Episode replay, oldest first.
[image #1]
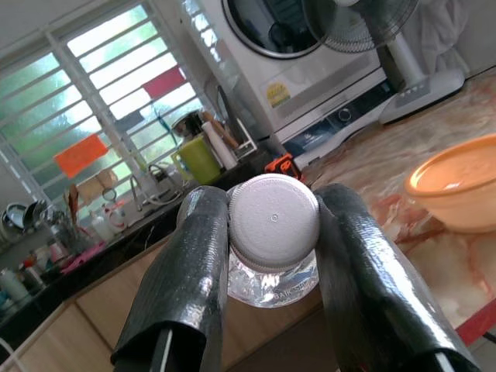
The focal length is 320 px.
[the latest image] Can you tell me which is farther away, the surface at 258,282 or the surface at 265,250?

I'd go with the surface at 258,282.

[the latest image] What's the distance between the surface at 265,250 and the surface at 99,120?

Looks like 1.800 m.

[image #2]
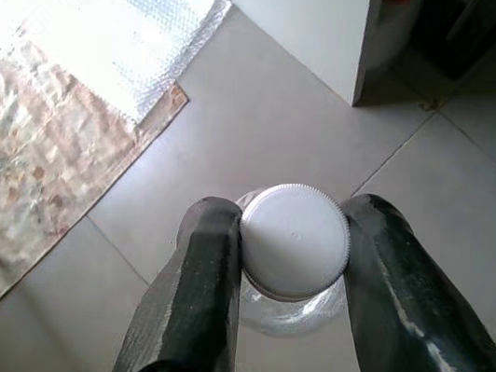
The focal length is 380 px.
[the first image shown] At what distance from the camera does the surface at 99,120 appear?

1.658 m from the camera.

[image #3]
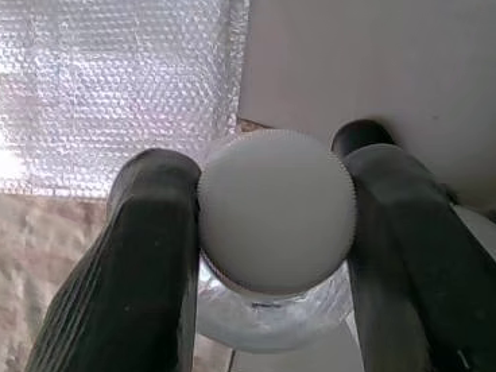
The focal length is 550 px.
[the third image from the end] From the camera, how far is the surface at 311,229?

About 0.091 m.

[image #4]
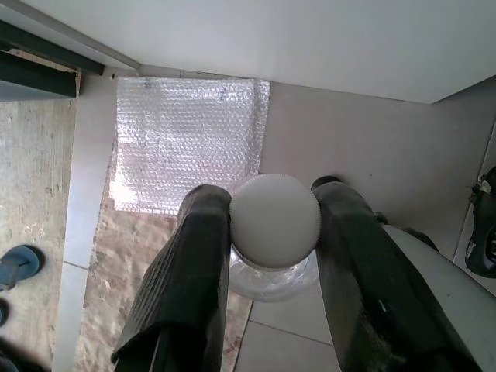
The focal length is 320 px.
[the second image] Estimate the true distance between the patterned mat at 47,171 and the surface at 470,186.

Just about 0.797 m.

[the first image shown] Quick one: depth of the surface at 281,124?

The camera is 1.226 m from the surface at 281,124.

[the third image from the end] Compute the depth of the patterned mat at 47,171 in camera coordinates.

The patterned mat at 47,171 sits about 0.789 m away.

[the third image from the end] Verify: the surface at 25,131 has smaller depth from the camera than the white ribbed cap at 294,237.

No.

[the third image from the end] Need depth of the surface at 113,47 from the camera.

Maybe 0.757 m.

